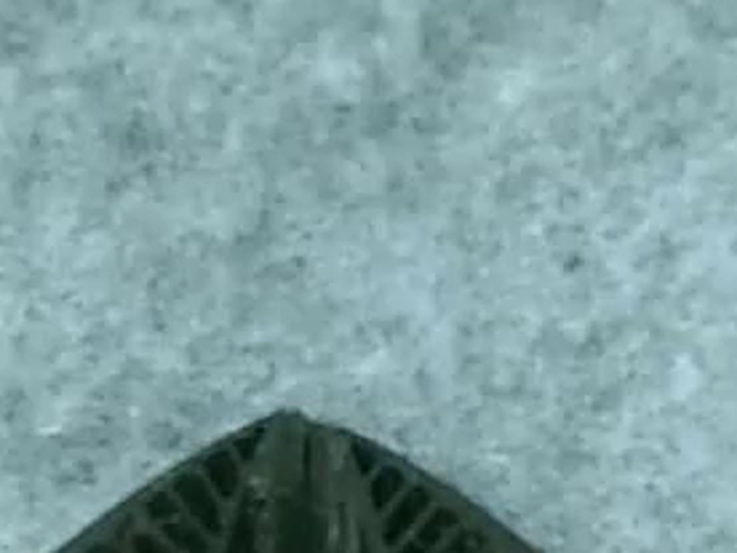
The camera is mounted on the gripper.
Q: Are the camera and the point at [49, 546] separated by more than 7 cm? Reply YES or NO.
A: YES
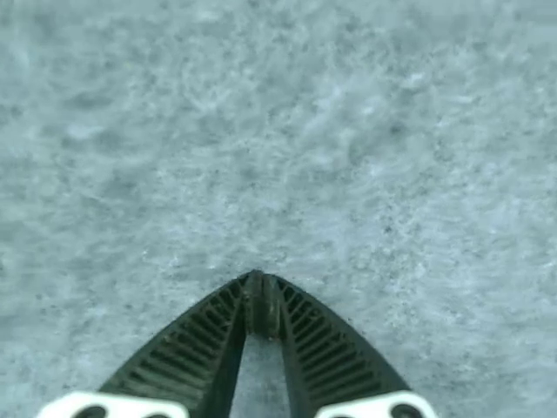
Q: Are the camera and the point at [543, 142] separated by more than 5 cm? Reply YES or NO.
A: YES
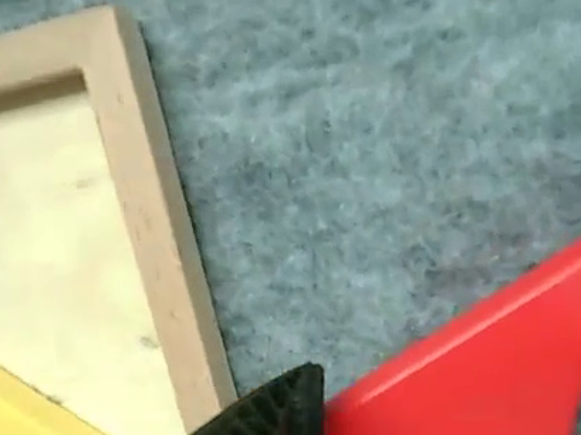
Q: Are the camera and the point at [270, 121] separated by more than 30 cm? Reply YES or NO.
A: NO
